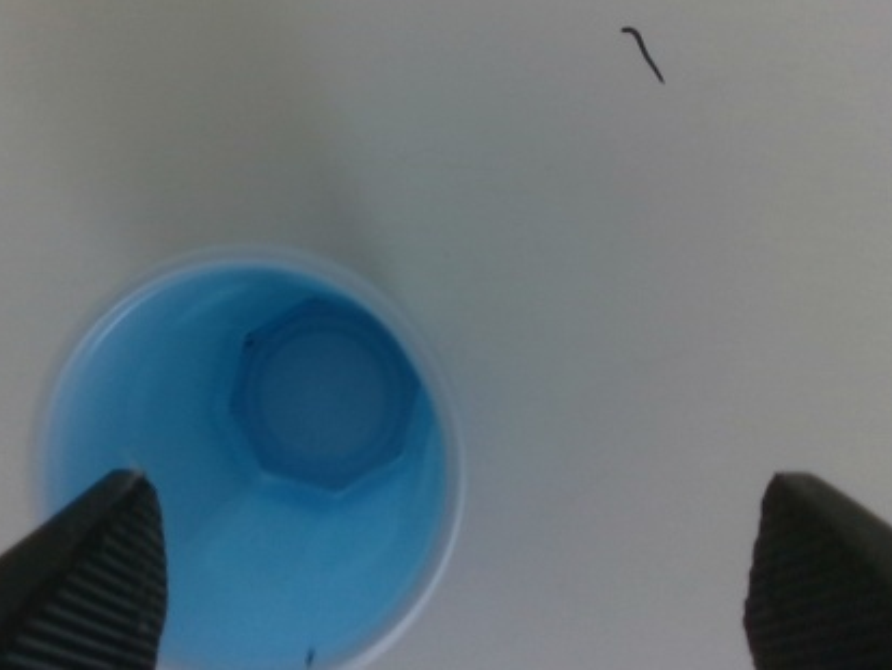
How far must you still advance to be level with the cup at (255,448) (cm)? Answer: 11.4 centimetres
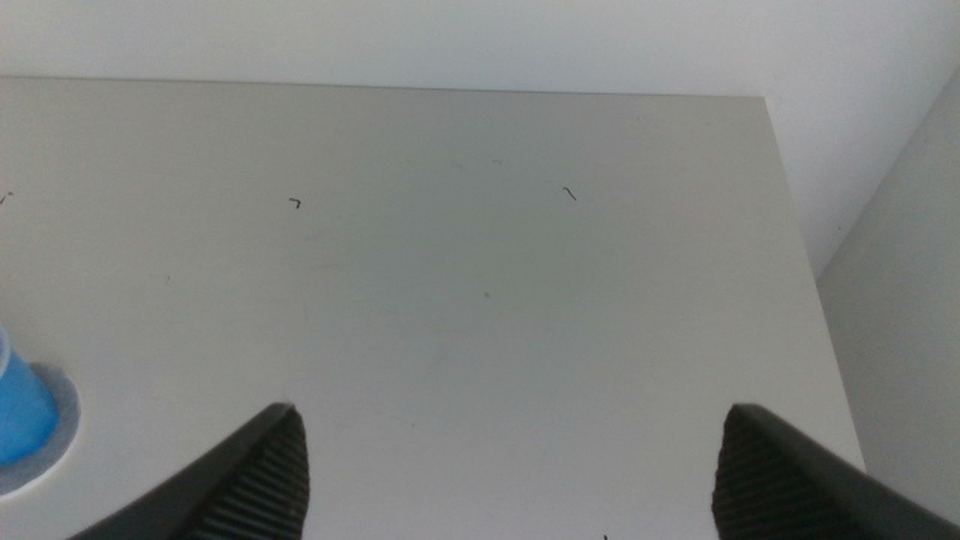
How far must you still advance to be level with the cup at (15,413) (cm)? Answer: 23.1 centimetres
